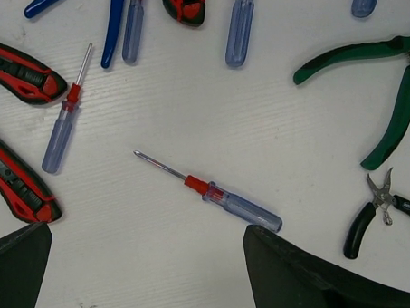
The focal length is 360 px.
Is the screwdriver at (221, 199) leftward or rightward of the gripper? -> right
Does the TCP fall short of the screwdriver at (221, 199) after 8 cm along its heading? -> yes
